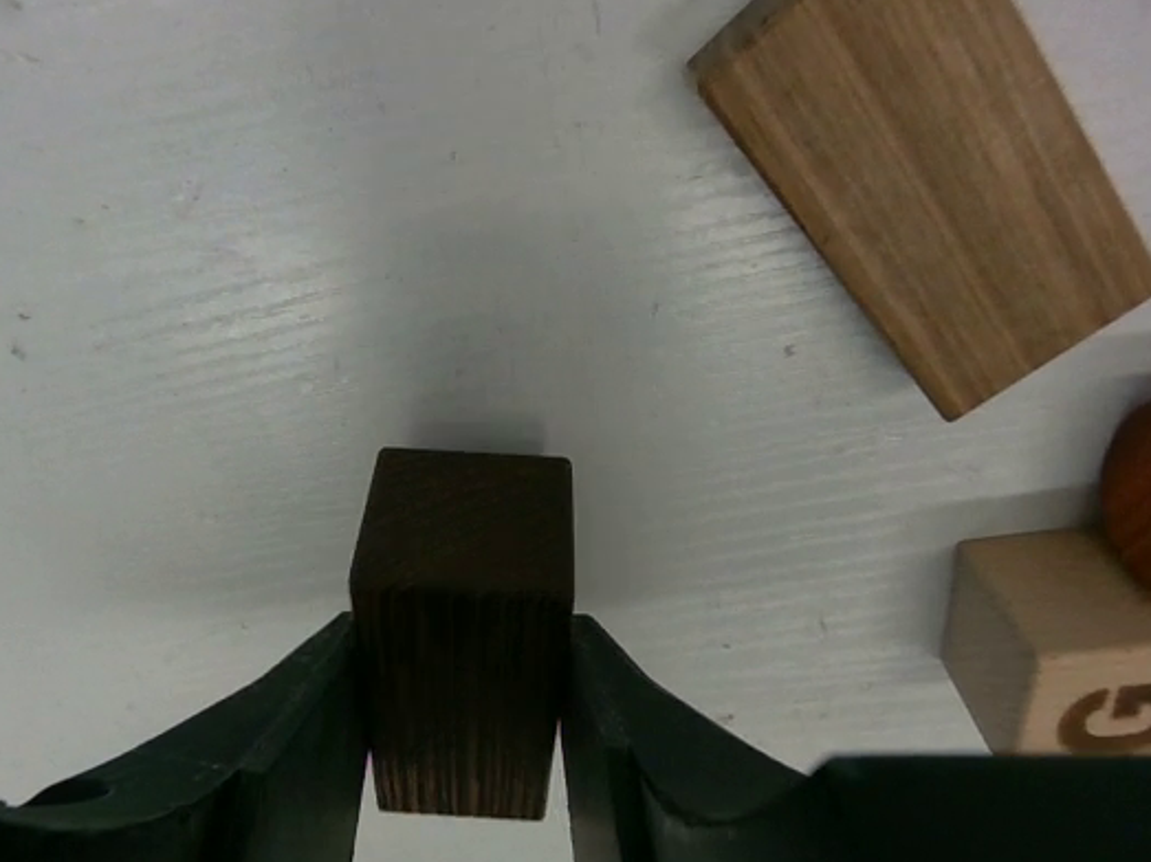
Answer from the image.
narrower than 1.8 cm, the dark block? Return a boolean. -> false
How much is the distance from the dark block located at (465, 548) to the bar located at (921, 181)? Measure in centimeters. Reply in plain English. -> The direct distance between the dark block and the bar works out to 7.3 cm.
